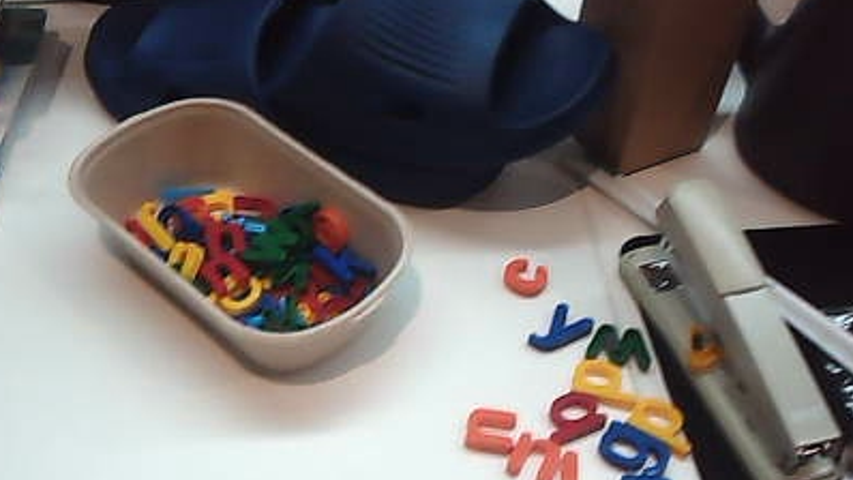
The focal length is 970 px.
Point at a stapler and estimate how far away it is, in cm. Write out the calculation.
Position in the image: (697, 279)
Endpoints: (687, 376), (781, 316)
Span in the image = sqrt((781 - 687)^2 + (376 - 316)^2) = 112 px
Actual span: about 5.3 cm
Distance from the camera = focal length * actual span / span in the image = 970 * 5.3 / 112 = 45.9 cm
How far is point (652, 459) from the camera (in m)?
0.464
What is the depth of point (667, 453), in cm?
46.0
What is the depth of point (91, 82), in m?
0.620
